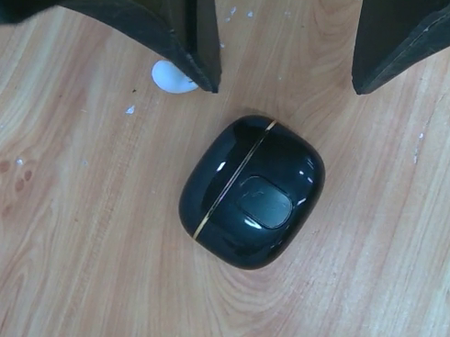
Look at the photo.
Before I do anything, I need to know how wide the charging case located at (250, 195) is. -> 0.043 meters
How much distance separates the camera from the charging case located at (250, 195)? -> 0.136 meters
